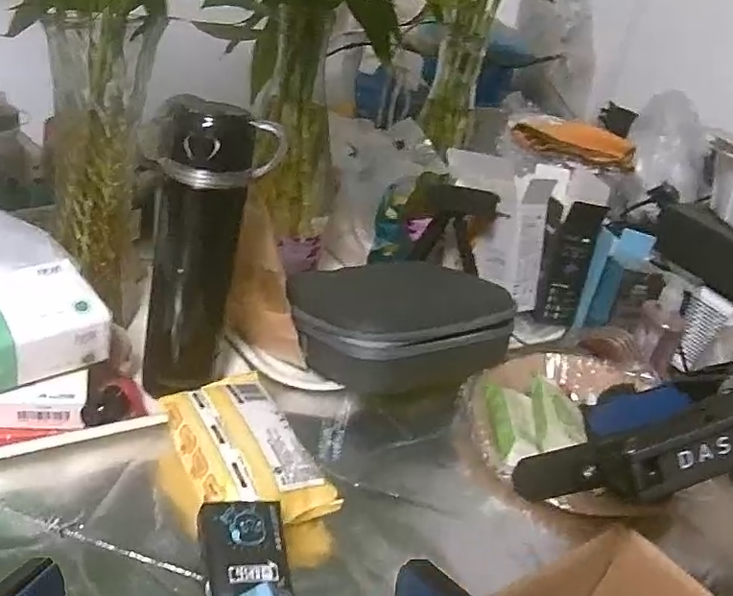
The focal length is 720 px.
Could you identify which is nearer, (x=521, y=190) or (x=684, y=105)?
(x=521, y=190)

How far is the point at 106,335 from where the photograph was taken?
49.9cm

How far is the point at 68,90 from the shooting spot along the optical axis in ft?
1.781

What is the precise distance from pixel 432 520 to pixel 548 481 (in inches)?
9.71

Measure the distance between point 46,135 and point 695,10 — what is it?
125.1 centimetres

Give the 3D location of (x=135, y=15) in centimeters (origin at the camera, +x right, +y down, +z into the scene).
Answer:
(-17.4, -23.4, 52.3)

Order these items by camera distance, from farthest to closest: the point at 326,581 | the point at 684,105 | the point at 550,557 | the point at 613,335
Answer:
the point at 684,105, the point at 613,335, the point at 550,557, the point at 326,581

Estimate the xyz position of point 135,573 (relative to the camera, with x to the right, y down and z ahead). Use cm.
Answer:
(-14.0, 17.0, 39.9)

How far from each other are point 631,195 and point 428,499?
631 mm

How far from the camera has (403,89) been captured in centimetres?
123.8

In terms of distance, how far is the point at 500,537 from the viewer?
0.516 meters

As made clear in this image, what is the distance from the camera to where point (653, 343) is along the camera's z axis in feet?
2.423

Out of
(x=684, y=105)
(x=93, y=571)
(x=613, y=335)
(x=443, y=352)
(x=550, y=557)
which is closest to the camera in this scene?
(x=93, y=571)

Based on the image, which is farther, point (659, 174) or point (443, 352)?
point (659, 174)

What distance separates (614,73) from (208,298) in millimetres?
1261

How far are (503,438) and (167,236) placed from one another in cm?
31.5

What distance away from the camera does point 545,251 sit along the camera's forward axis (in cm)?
81.4

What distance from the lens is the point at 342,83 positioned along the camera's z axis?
1265 millimetres

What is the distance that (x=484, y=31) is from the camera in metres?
0.827

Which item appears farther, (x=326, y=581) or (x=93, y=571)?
(x=326, y=581)

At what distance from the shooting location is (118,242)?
61.5 centimetres

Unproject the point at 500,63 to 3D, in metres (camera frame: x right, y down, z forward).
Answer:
(0.269, -0.454, 1.313)

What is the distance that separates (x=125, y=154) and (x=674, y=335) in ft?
1.924
